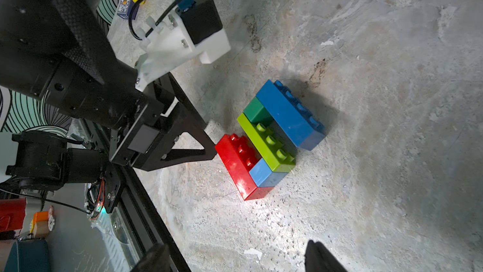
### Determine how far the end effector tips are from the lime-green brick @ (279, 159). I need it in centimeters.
approx 10.1cm

